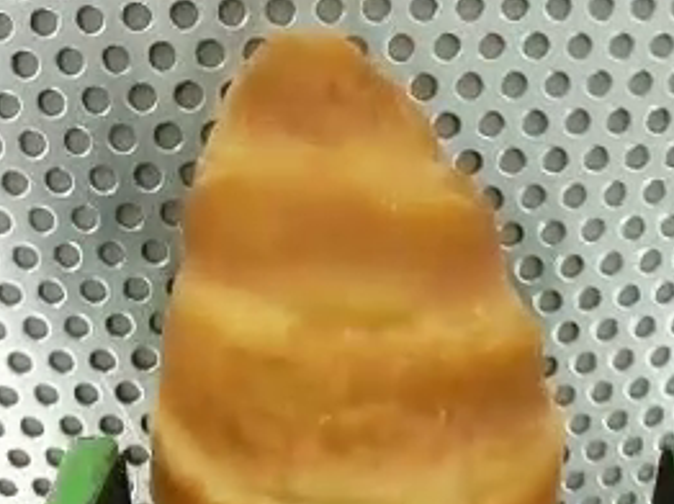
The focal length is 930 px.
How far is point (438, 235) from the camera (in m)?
0.134
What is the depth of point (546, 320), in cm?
17.6
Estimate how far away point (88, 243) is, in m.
0.161
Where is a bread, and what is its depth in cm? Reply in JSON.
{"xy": [361, 428], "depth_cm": 12.7}
